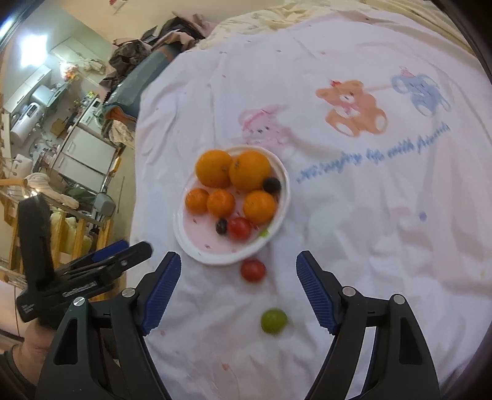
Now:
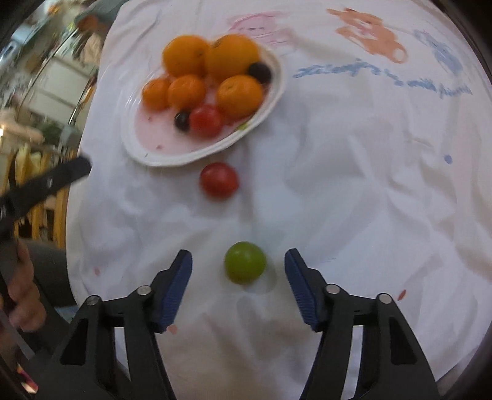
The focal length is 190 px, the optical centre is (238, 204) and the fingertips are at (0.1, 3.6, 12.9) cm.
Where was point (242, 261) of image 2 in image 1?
[271, 319]
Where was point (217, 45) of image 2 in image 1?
[238, 166]
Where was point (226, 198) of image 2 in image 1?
[258, 282]
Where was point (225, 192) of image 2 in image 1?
[257, 278]
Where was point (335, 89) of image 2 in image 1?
[327, 188]
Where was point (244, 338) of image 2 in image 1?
[275, 368]
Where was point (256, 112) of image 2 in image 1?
[272, 219]
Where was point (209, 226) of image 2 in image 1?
[249, 299]
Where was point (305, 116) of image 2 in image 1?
[306, 215]
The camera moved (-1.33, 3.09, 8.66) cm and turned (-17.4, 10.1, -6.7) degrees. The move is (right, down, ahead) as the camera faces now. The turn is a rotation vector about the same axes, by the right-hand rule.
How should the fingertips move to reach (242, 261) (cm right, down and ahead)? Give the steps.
In image 1: (271, 319)
Lens distortion: too large to triangulate
Estimated depth: about 12.9 cm
Right of the camera = (x - centre x) * depth / focal length = (242 - 238) * 12.9 / 190 = 0.3 cm
Down from the camera = (y - centre y) * depth / focal length = (261 - 204) * 12.9 / 190 = 3.9 cm
From the fingertips = (right, down, depth) - fingertips = (0.3, 3.9, 12.9) - (0.1, 3.6, 12.9) = (0.2, 0.3, 0.0) cm
Would the fingertips close on that exact spot? yes
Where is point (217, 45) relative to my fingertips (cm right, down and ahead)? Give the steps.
In image 1: (238, 166)
Lens distortion: too large to triangulate
Estimated depth: about 14.0 cm
Right of the camera: about -2.1 cm
Down from the camera: about -16.0 cm
From the fingertips = (right, down, depth) - fingertips = (-2.1, -16.0, 14.0) - (0.1, 3.6, 12.9) = (-2.2, -19.6, 1.1) cm
Would the fingertips close on that exact spot? no
